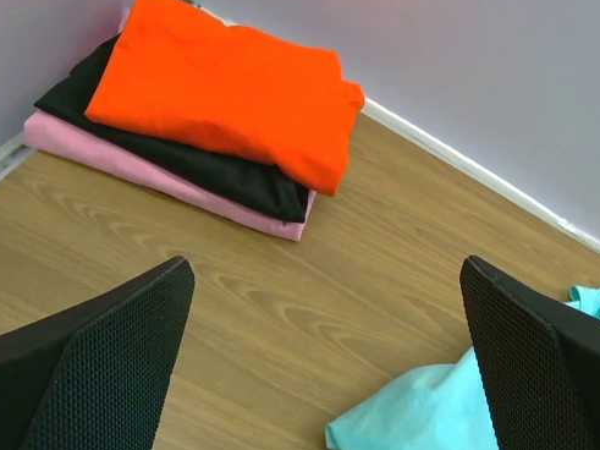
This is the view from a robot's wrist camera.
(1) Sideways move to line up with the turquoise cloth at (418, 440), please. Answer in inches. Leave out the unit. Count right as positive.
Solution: +2.3
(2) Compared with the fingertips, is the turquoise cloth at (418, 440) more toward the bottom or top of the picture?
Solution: bottom
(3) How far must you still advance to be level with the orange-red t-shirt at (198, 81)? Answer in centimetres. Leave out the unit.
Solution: 28.2
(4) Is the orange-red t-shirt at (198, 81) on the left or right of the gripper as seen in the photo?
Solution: left
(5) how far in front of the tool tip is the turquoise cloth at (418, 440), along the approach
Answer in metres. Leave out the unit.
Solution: 0.007
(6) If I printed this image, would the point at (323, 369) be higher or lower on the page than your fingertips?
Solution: lower
